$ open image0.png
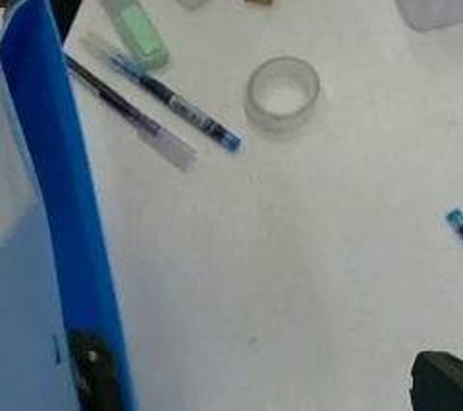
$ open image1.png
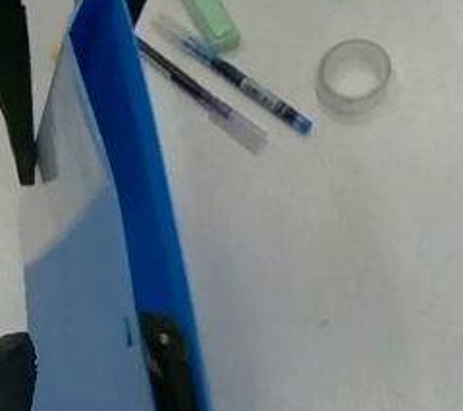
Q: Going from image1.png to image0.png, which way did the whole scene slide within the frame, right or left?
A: left
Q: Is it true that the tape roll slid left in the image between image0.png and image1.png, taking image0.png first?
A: no
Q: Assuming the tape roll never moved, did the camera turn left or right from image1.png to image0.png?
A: right
